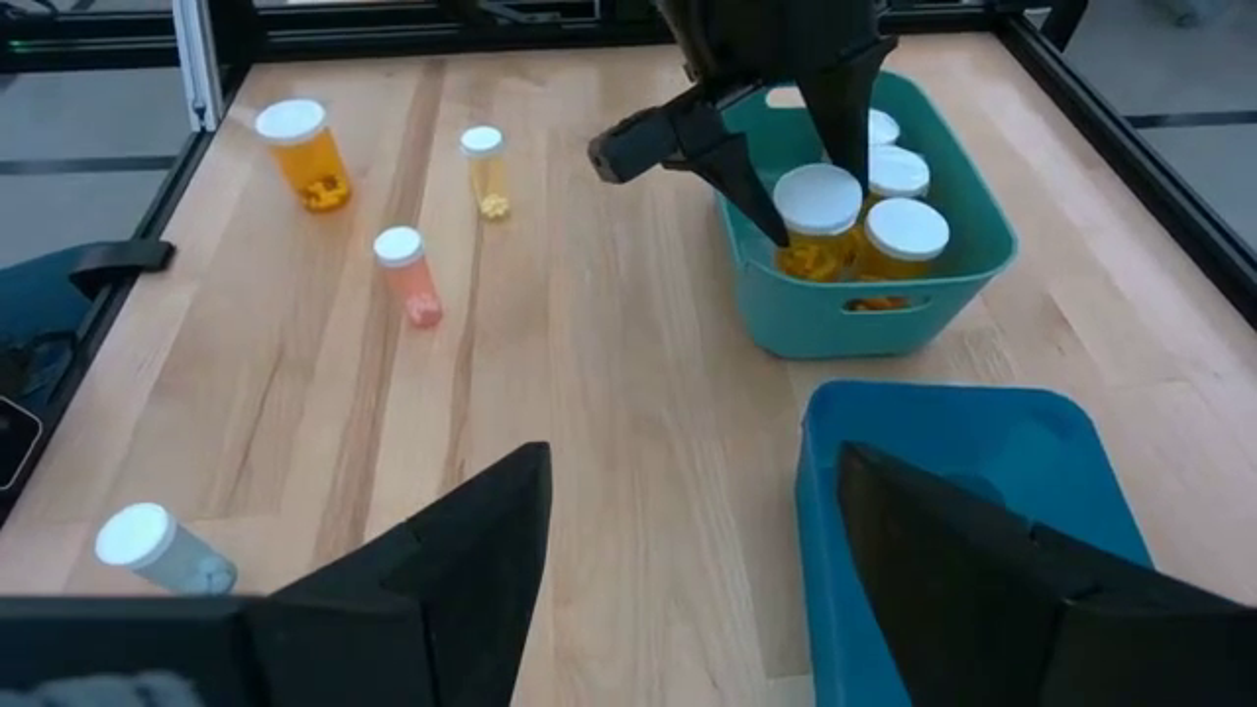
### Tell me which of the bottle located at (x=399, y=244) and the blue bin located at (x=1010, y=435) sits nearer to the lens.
The blue bin is nearer.

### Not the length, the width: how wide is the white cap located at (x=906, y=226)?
roughly 0.045 meters

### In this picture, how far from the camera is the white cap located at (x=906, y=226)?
Roughly 0.350 meters.

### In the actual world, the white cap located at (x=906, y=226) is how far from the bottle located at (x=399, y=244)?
~0.282 meters

